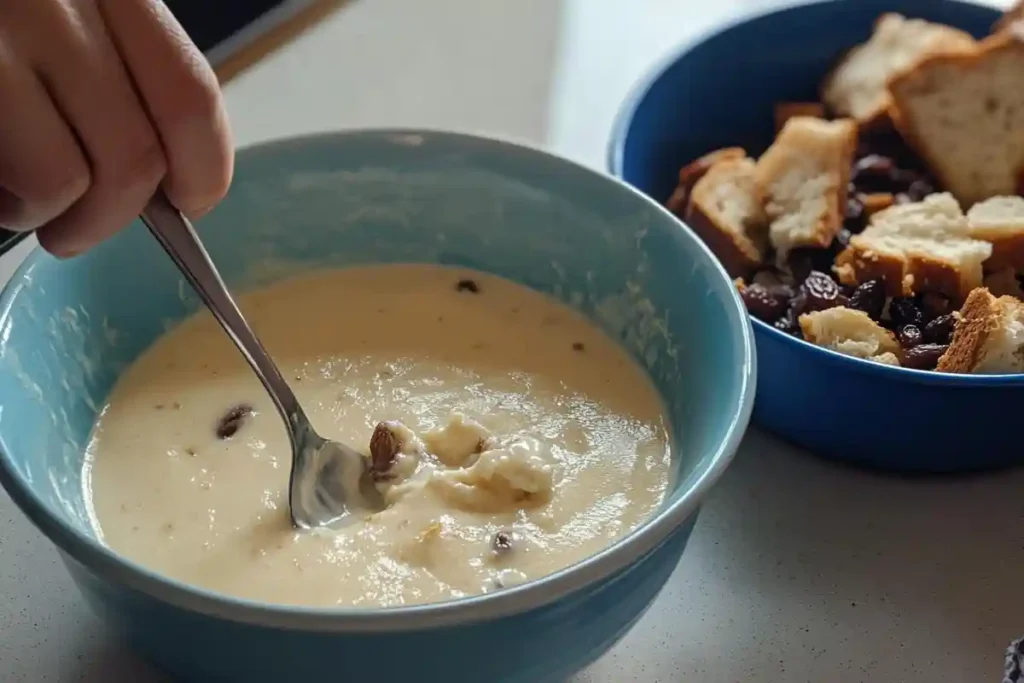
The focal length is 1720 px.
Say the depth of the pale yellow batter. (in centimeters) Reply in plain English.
48.9 cm, roughly.

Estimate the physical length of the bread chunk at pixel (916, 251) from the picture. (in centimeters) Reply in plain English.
Approximately 5.0 cm.

